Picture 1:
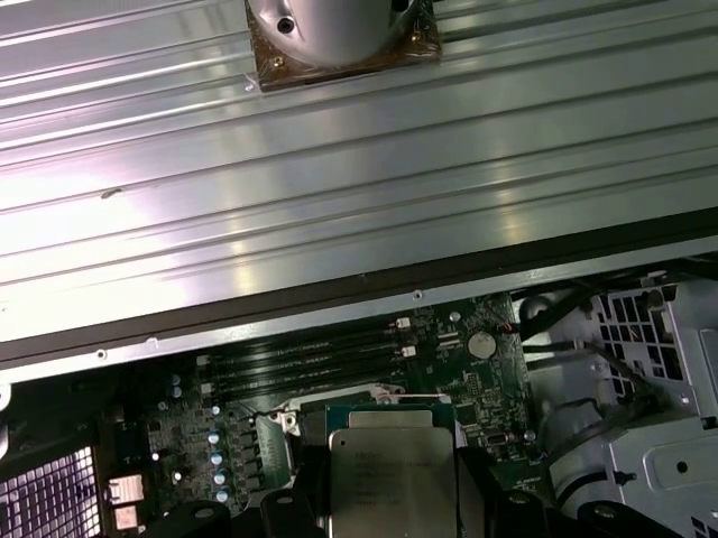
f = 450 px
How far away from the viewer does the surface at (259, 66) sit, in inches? About 15.0 inches.
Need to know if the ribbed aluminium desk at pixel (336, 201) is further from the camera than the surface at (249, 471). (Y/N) Y
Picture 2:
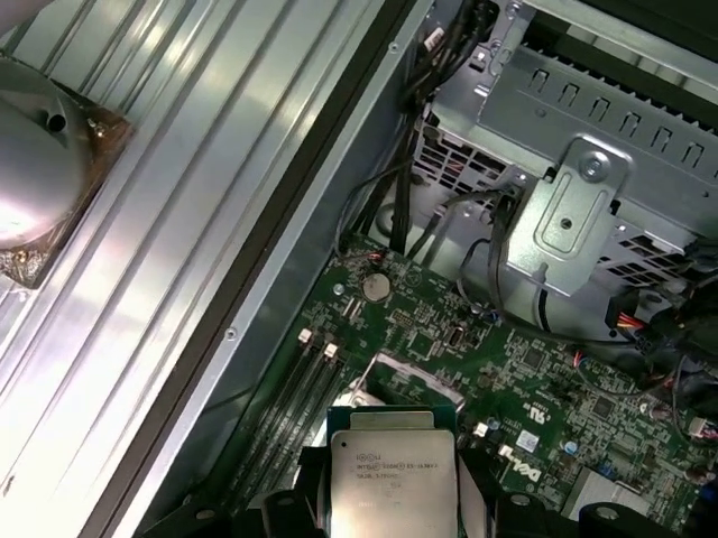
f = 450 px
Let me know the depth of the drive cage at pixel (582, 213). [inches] 9.6 inches from the camera.
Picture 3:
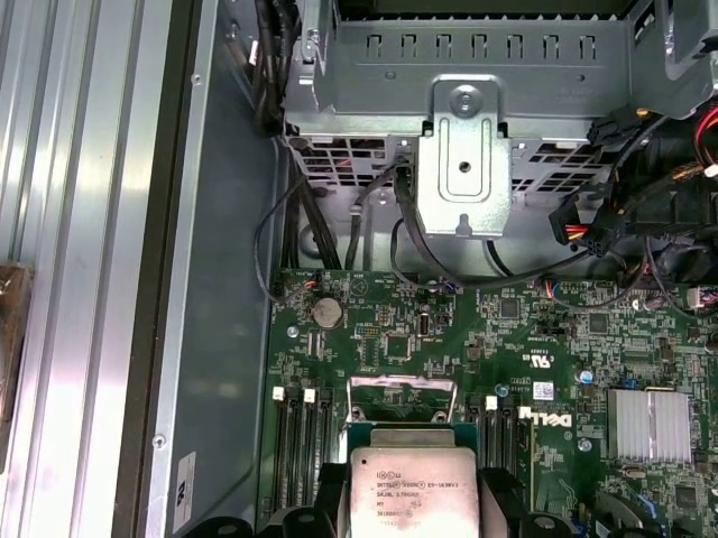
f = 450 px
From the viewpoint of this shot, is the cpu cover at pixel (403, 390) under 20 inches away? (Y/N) Y
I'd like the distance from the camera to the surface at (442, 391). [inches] The depth is 11.7 inches.
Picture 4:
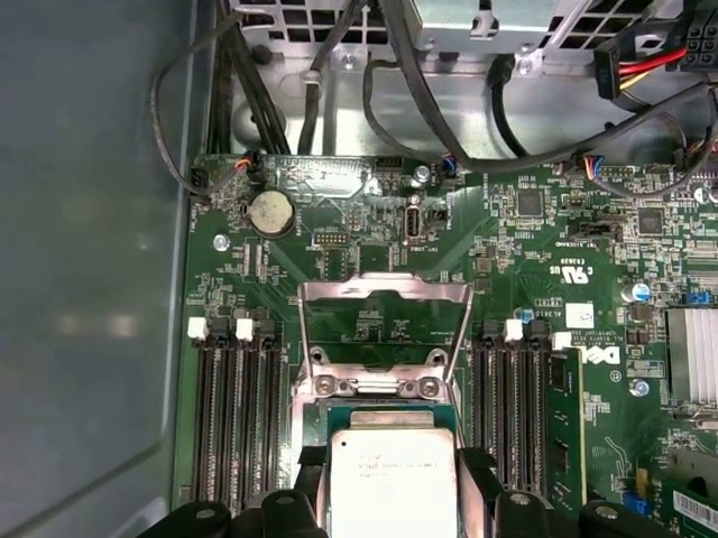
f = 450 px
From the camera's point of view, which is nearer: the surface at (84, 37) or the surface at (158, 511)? The surface at (84, 37), I think.
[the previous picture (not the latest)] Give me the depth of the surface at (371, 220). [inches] Depth: 12.6 inches.
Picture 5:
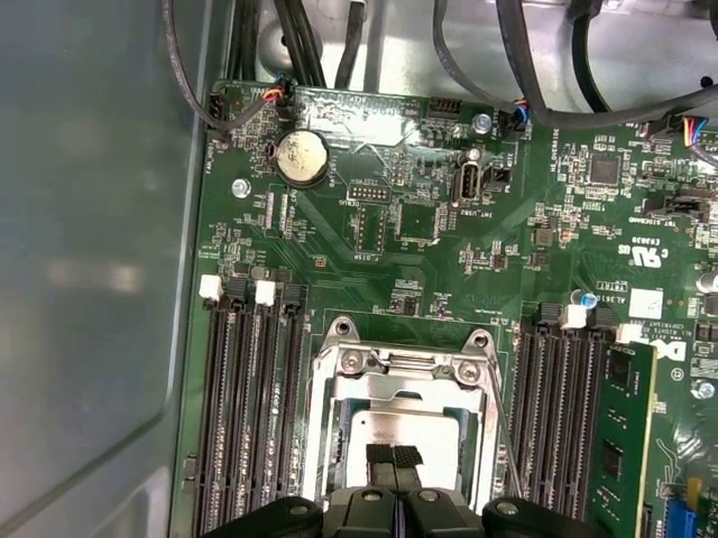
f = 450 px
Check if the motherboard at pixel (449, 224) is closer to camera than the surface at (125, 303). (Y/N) N
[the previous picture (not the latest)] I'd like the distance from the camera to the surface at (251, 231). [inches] Approximately 8.3 inches.
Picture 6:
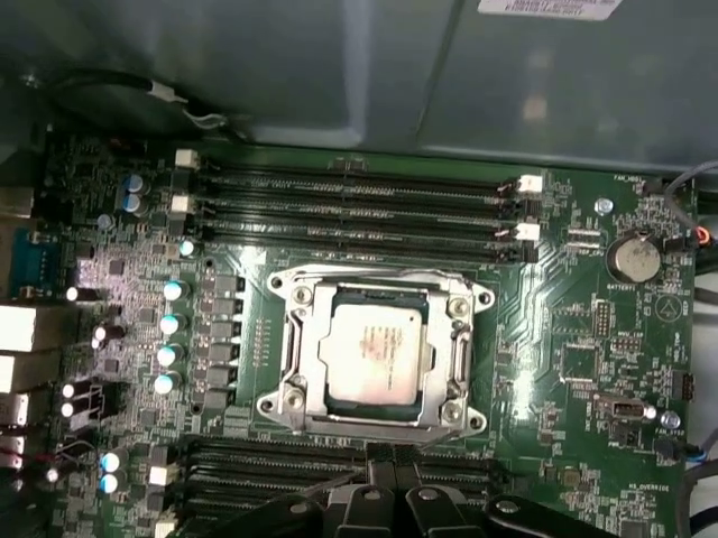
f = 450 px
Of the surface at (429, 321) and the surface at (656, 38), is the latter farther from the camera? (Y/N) N
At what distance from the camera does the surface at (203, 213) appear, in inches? Its depth is about 7.7 inches.
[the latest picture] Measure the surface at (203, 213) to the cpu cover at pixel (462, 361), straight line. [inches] About 5.1 inches apart.
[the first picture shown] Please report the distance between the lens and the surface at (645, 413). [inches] 10.1 inches.
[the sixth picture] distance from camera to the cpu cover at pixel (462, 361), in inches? Its depth is about 7.6 inches.
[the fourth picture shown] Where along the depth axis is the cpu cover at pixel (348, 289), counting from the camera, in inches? About 6.2 inches from the camera.
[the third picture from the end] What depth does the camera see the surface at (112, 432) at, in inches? The camera is 6.0 inches from the surface at (112, 432).
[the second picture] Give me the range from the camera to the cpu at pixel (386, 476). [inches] Its depth is about 5.8 inches.
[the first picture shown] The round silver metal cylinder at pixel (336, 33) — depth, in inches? 13.6 inches.
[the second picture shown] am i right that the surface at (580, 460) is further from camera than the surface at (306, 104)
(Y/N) N
